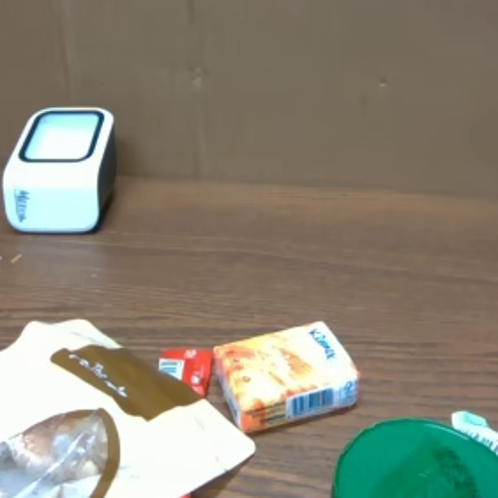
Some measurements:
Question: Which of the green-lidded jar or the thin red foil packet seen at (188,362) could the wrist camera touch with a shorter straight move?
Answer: the green-lidded jar

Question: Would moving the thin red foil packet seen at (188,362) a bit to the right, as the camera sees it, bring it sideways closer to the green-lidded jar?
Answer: yes

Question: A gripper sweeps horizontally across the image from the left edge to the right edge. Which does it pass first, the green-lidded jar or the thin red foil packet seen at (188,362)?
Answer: the thin red foil packet

